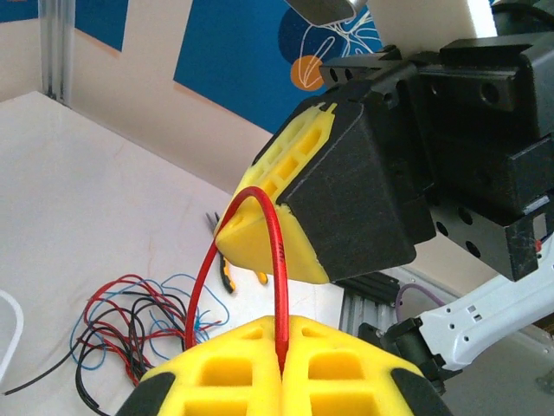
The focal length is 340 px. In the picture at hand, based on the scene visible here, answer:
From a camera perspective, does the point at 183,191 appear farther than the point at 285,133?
Yes

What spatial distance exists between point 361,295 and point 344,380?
0.592 m

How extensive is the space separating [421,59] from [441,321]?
36.8 cm

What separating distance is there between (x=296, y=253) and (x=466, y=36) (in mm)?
84

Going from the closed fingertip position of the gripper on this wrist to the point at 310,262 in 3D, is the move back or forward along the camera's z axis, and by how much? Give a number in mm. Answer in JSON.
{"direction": "forward", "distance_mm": 18}

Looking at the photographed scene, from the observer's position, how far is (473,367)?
56.5 centimetres

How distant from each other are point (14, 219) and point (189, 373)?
52.0cm

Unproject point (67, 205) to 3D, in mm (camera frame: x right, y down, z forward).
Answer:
(-315, -2, 506)

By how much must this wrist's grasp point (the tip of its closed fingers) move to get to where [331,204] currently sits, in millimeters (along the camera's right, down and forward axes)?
(15, -36, 12)

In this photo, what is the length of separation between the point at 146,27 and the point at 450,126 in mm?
653

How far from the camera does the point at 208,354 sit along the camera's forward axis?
0.070 meters

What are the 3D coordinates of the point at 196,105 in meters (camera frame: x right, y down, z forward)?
(-0.160, -0.200, 0.666)

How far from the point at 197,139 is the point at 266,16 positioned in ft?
0.890

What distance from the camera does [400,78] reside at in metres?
0.103

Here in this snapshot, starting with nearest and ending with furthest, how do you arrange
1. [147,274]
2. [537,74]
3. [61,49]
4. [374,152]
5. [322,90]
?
[537,74]
[374,152]
[147,274]
[322,90]
[61,49]

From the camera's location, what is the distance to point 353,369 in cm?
7.0

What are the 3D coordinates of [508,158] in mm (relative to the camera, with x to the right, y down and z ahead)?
(58, -12, 84)

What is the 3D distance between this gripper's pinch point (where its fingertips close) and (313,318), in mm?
480

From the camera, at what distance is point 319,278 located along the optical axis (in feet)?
0.379

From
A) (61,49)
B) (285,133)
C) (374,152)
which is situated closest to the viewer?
(374,152)

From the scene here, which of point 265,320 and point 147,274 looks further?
point 147,274

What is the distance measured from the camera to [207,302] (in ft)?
1.606

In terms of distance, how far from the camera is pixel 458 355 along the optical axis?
0.379 meters

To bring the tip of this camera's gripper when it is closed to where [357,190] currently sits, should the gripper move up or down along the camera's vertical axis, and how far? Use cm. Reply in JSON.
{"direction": "up", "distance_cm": 4.0}

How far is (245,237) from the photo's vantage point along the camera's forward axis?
0.381 feet

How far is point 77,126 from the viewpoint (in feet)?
2.090

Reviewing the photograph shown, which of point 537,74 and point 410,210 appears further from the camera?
point 410,210
